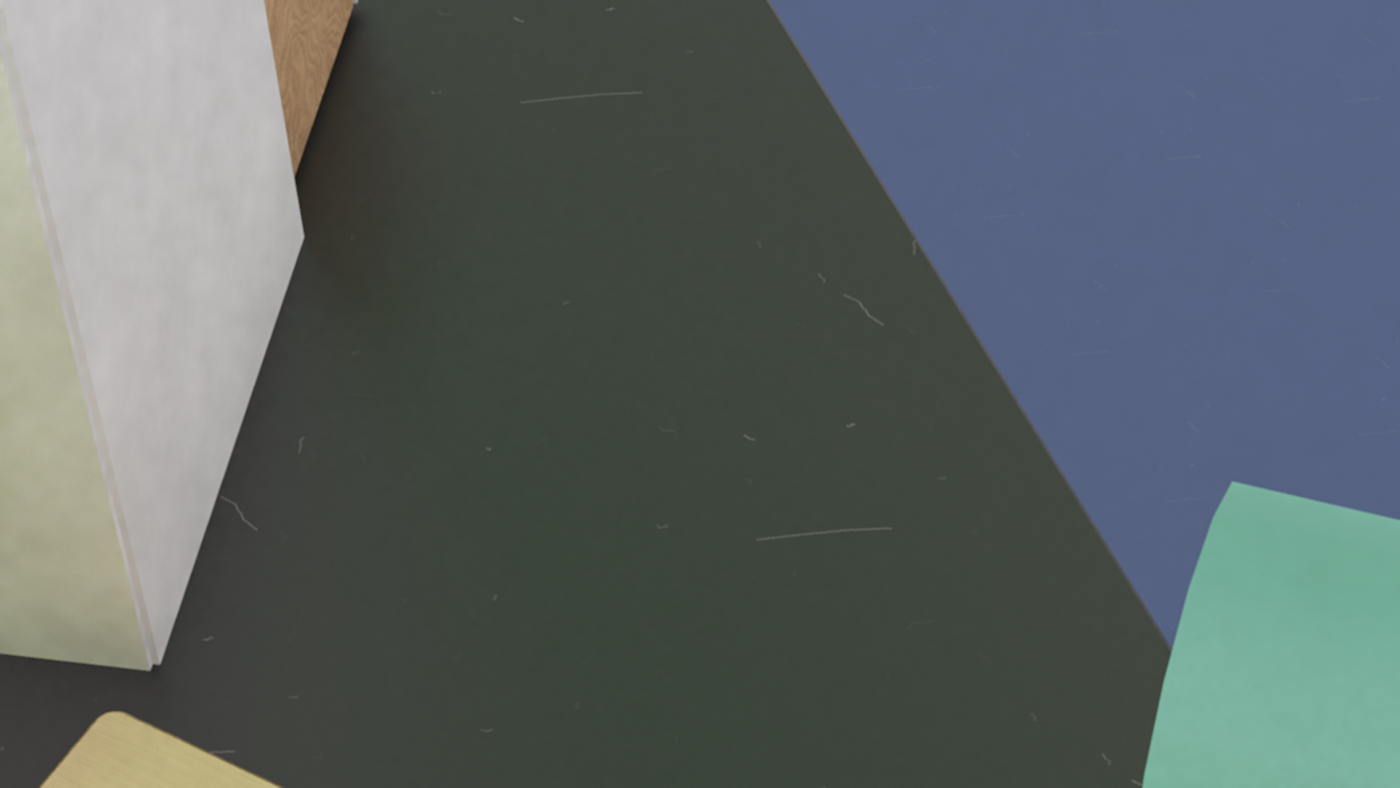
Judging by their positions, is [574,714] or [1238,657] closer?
[1238,657]

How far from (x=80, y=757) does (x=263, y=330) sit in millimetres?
232

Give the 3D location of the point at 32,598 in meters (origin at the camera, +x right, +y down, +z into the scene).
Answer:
(-0.264, 0.081, 1.527)

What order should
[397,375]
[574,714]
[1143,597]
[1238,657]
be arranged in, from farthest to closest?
1. [1143,597]
2. [397,375]
3. [574,714]
4. [1238,657]

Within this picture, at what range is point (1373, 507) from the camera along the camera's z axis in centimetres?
279.4

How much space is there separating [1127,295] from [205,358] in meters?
1.47

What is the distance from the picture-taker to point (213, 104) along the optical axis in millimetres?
1546

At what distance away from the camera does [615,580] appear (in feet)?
5.15

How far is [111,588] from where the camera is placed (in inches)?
59.57

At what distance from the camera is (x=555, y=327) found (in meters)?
1.67

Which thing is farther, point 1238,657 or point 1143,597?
point 1143,597

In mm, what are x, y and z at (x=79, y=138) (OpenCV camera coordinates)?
(-222, -91, 1381)

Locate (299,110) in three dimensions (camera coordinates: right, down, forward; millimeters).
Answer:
(-178, -126, 1723)

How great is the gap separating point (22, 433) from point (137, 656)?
0.439 ft

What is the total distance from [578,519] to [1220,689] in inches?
26.54

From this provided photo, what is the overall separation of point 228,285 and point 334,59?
0.21m

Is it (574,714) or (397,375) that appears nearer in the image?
(574,714)

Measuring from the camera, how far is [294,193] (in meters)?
1.69

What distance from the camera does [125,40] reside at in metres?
1.42

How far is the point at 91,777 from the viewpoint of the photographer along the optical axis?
1500mm

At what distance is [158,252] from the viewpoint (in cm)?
149.2

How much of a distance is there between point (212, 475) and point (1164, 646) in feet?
1.30

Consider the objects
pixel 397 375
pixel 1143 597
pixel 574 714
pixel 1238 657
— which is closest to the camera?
pixel 1238 657
